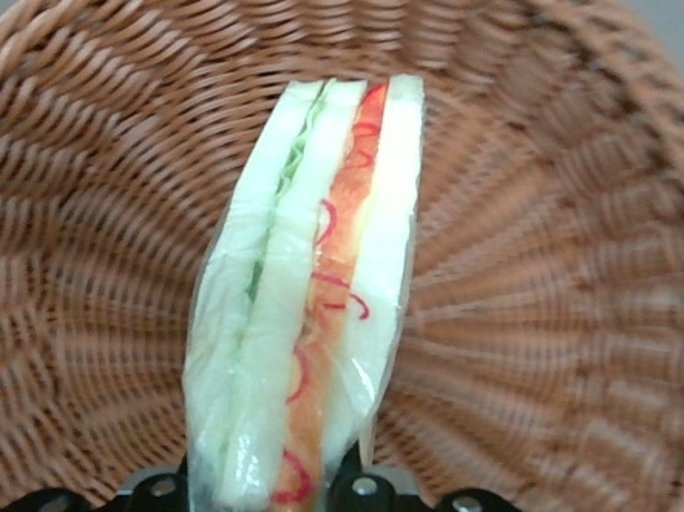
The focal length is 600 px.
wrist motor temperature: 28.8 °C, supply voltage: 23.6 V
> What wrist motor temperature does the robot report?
28.8 °C
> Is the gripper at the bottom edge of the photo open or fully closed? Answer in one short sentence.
The gripper is open, with its two sides apart.
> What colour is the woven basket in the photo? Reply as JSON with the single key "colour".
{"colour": "brown"}
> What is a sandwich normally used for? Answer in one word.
Eating
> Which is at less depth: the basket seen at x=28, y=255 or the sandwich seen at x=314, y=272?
I'd say the sandwich.
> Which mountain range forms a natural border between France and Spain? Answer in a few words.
The Pyrenees
